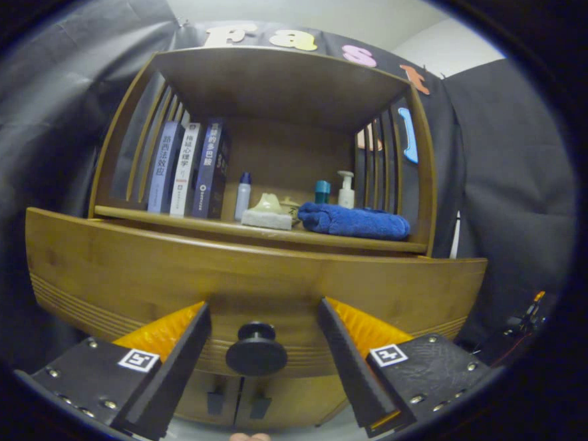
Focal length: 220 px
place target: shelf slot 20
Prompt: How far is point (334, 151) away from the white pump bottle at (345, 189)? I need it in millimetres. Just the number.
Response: 177

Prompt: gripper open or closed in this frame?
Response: The gripper is open.

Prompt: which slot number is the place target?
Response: Slot 20

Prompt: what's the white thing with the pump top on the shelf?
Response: It's a pump bottle.

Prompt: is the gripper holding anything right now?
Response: No, there's nothing held between its fingers.

